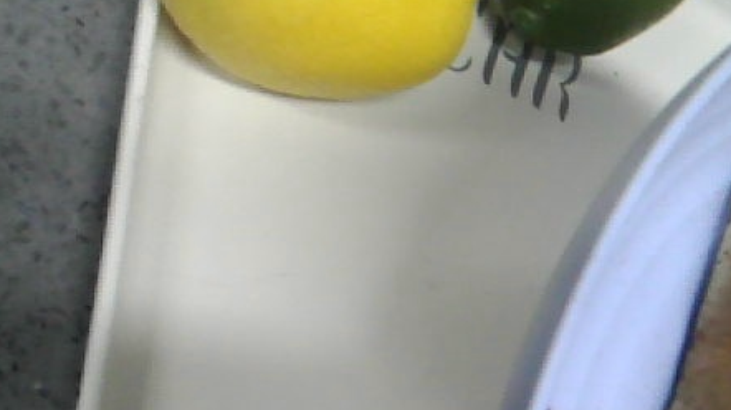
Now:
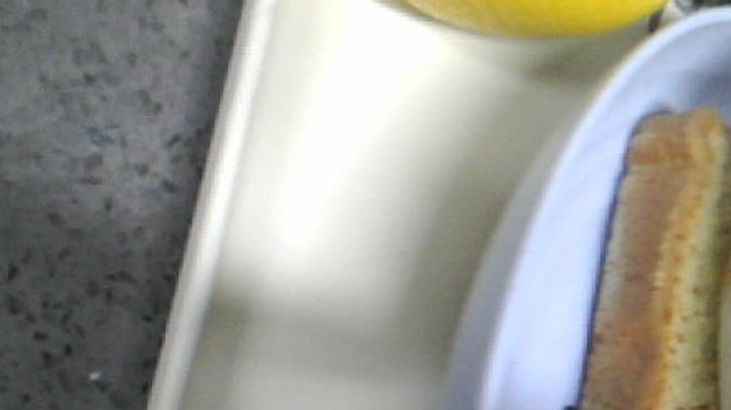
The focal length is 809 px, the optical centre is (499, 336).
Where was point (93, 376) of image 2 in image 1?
[36, 385]
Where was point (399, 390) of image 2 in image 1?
[296, 385]
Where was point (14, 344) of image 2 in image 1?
out of view
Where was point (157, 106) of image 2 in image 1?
[68, 181]
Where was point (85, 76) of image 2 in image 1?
[9, 165]
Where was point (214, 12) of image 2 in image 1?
[106, 107]
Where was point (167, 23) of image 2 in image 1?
[70, 119]
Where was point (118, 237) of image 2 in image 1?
[46, 280]
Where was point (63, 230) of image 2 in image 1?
[2, 279]
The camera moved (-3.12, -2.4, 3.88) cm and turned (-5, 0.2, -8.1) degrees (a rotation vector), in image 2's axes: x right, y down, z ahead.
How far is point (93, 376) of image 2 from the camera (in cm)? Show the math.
In image 1: (36, 385)
Lens distortion: small
Corrected for the turn = (36, 385) rotated by (5, -0.2, 8.1) degrees = (34, 248)
Parallax in y = 248 - 376 = -128 px
Pixels from centre = 248 - 336 = -88 px
Depth = (focal length · move down - pixels from centre · move ahead) / parallax = (809 · (-2.4) - (-88) · 3.88) / (-128) = (-1941.6 - (-341.44)) / (-128) = -1600.16 / (-128) = 12.5 cm
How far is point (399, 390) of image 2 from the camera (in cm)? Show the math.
In image 1: (296, 385)
Lens distortion: small
Corrected for the turn = (296, 385) rotated by (5, -0.2, 8.1) degrees = (293, 285)
Parallax in x = 293 - 399 = -106 px
Pixels from centre = 293 - 499 = -206 px
Depth = (focal length · move right - pixels from centre · move ahead) / parallax = (809 · (-3.12) - (-206) · 3.88) / (-106) = (-2524.08 - (-799.28)) / (-106) = -1724.8 / (-106) = 16.3 cm
